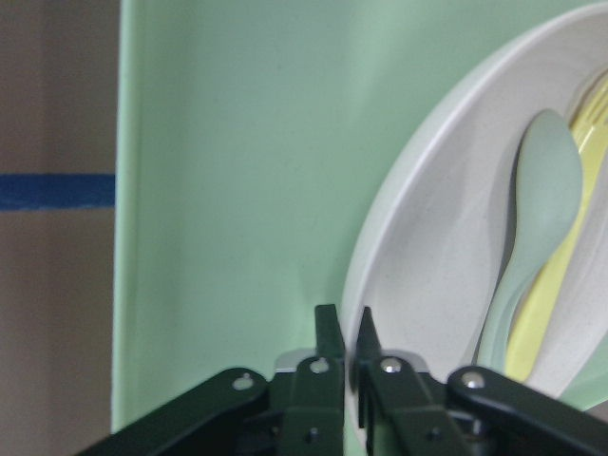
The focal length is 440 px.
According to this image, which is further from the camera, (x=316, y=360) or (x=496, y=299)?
(x=496, y=299)

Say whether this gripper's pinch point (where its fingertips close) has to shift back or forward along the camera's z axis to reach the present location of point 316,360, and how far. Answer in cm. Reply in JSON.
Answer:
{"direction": "back", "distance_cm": 4.3}

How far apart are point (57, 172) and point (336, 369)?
0.307 feet

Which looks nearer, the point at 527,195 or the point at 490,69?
the point at 490,69

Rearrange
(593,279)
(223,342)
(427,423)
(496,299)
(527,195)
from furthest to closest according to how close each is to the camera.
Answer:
1. (593,279)
2. (496,299)
3. (527,195)
4. (223,342)
5. (427,423)

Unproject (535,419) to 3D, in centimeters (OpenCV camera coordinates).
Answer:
(4.6, 4.0, 9.1)

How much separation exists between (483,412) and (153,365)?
0.106 metres

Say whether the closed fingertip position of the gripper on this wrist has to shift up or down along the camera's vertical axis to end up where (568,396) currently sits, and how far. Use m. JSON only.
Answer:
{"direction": "down", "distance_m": 0.068}

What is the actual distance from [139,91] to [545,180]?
16.0 centimetres

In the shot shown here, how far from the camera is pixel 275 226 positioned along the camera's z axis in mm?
162

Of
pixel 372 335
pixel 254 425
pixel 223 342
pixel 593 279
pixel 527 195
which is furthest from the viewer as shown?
pixel 593 279

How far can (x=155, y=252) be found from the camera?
0.143m

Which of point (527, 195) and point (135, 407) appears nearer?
point (135, 407)

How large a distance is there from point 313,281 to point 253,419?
0.254 feet

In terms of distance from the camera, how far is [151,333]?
14.9 cm

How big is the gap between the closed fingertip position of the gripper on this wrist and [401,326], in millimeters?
47

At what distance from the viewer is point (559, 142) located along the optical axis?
0.187 metres

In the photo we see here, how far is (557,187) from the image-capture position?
0.185 metres

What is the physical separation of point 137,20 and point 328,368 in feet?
0.357

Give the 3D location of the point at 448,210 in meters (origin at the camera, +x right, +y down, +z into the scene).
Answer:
(0.058, -0.007, 0.189)

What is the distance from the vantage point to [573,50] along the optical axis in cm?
17.4

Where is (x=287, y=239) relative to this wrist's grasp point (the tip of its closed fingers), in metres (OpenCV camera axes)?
(-0.021, -0.034, 0.007)

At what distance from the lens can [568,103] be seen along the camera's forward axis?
0.647 feet

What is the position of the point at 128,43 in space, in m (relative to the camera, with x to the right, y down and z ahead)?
(-0.052, -0.052, 0.125)

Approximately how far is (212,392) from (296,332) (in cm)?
7.9

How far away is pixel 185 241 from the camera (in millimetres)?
147

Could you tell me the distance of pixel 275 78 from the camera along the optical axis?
0.490ft
